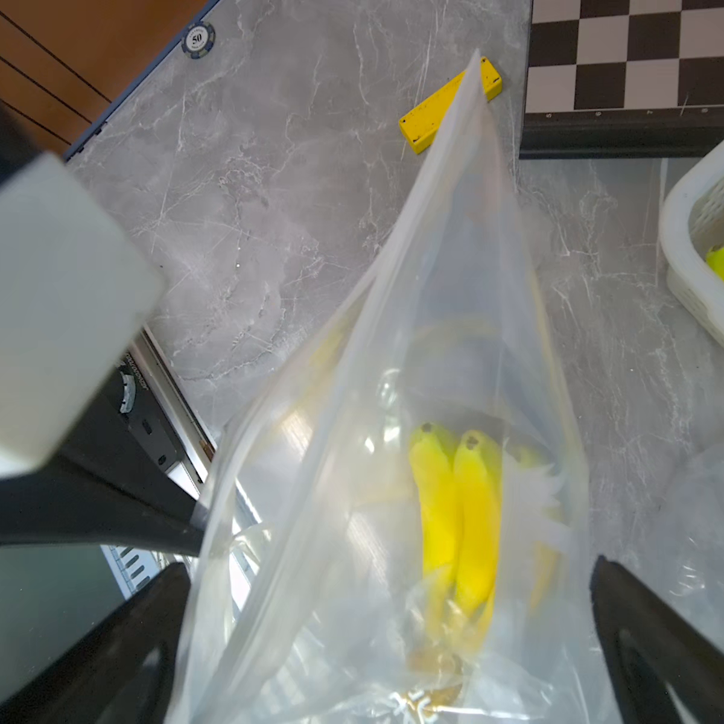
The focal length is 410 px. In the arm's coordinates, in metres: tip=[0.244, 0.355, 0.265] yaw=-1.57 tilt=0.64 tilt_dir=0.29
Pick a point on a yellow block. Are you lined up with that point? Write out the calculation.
Yellow block: pixel (422, 128)
Spot straight below the gripper: (457, 465)
Offset right in the picture ≈ -0.026 m
Offset up in the picture ≈ 0.276 m
Picture right, in the arm's axes = (cos(yaw), sin(yaw)) = (cos(-1.57), sin(-1.57)) = (0.001, -1.000)
Picture up, in the arm's axes = (-sin(yaw), cos(yaw)) = (1.000, 0.001)
Move = offset right · picture right + offset up · picture up = -0.026 · (0.001, -1.000) + 0.276 · (1.000, 0.001) = (0.276, 0.026) m
New position = tip + move = (0.244, 0.355) + (0.276, 0.026) = (0.520, 0.381) m
Length of the move = √(0.276² + 0.026²) = 0.277 m
Lined up (within 0.02 m)? 0.277 ≥ 0.02, so no
